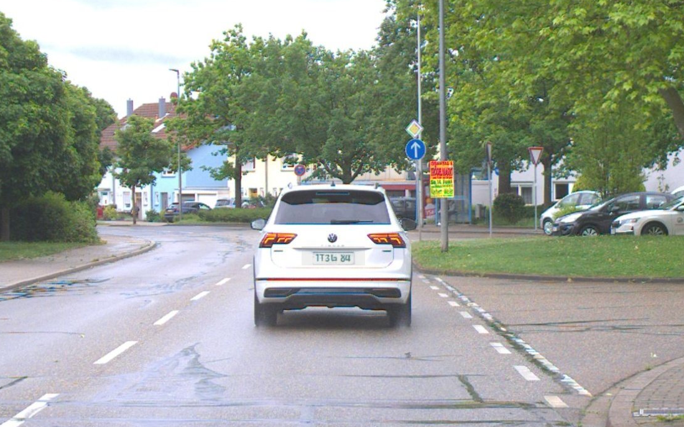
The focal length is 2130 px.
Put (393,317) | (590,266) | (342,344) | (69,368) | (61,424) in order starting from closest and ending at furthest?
(61,424), (69,368), (342,344), (393,317), (590,266)

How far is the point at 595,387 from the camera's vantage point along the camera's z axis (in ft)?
54.9

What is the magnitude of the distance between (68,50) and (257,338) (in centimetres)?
3102

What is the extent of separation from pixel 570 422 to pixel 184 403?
2917mm

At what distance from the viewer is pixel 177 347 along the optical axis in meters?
21.1

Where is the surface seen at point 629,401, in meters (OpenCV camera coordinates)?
(2.03, 1.32, 15.09)

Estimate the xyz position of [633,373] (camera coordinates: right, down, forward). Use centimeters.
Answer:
(247, 135, 1810)

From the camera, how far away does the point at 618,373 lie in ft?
59.4

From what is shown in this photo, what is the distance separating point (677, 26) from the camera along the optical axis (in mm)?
45440

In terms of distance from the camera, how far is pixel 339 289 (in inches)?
917

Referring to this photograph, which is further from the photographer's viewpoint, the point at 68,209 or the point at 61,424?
the point at 68,209

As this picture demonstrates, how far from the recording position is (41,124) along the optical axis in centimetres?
5025

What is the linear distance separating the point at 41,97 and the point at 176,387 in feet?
114

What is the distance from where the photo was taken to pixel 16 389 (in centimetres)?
1664

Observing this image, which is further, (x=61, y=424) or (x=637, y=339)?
(x=637, y=339)

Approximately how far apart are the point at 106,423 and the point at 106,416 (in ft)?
2.03

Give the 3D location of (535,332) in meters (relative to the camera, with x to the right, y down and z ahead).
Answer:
(2.12, 1.29, 23.30)

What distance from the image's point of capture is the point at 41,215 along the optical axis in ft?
223

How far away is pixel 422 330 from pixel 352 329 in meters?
0.82

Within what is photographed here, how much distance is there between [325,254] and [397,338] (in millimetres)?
1338

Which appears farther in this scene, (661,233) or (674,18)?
(661,233)

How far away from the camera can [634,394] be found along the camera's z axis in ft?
51.3

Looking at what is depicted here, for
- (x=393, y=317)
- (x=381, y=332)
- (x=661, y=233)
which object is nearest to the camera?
(x=381, y=332)
